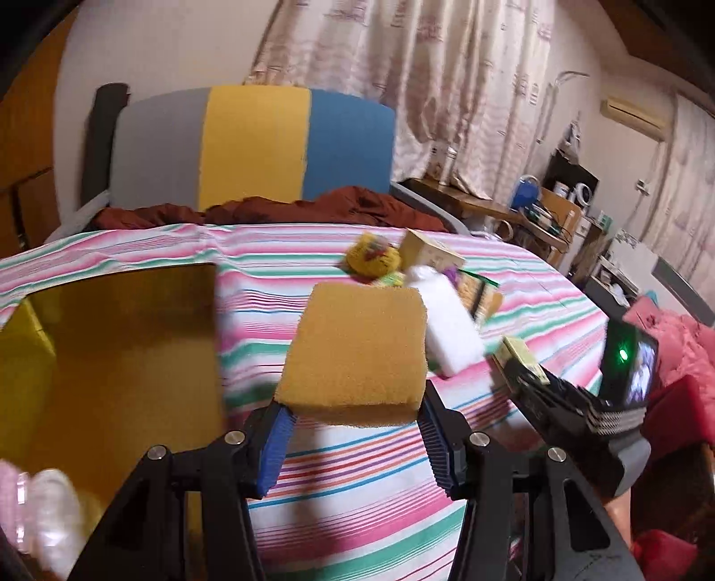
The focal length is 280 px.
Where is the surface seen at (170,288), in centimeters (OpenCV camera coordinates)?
(-18.2, -2.3, 22.5)

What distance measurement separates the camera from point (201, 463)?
0.060 metres

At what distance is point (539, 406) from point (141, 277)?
0.361m

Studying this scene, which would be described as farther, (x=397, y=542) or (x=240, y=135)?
(x=240, y=135)

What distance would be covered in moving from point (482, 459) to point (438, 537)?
0.120m

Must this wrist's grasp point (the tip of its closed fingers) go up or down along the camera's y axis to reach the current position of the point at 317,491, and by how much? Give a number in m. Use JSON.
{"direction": "down", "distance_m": 0.077}

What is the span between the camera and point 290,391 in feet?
0.322

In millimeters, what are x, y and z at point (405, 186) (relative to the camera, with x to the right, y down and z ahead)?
(250, -620, 1242)

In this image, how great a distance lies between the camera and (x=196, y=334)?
0.227 meters

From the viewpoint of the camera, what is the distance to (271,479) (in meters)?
0.071

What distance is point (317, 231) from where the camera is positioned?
472 millimetres

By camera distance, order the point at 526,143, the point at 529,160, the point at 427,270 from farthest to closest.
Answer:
1. the point at 529,160
2. the point at 526,143
3. the point at 427,270

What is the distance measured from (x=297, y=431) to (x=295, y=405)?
95 millimetres

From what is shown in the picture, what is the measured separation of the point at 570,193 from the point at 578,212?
0.935 ft

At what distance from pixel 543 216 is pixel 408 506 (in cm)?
194.5

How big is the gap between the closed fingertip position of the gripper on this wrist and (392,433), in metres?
0.085

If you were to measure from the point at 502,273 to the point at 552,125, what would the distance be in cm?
196.3

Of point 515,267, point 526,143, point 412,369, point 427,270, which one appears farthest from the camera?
point 526,143

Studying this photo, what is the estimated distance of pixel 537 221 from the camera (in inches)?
57.64

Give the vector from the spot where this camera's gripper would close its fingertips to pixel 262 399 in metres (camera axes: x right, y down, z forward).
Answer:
(-0.069, 0.030, 0.058)

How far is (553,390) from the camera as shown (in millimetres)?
219

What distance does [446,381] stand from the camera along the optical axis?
24.6cm

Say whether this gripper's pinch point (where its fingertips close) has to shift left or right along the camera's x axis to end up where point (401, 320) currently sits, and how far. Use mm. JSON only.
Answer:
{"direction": "right", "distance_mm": 20}

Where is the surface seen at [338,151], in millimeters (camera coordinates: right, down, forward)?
(-66, -608, 910)

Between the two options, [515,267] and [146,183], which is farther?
[146,183]

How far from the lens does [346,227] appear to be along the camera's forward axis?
1.697 feet
